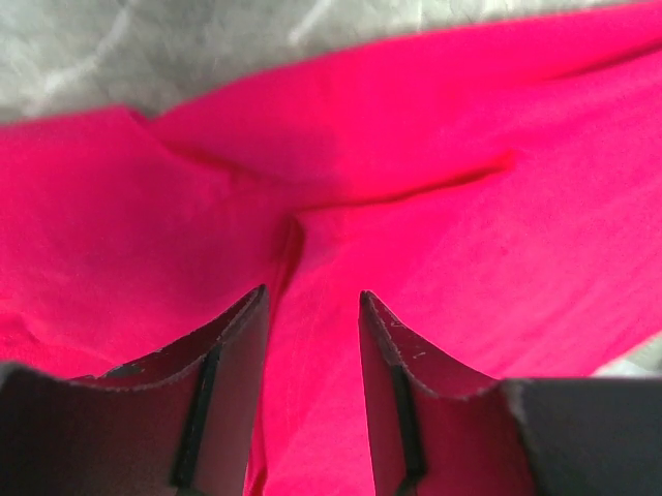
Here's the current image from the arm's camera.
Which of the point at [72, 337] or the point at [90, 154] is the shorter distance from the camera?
The point at [90, 154], by the look of it.
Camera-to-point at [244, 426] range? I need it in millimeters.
Its depth is about 110 mm.
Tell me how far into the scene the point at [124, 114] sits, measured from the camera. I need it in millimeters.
108 mm from the camera.
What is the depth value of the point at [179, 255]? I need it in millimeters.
140 mm, roughly.
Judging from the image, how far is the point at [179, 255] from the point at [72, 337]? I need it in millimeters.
About 46 mm.
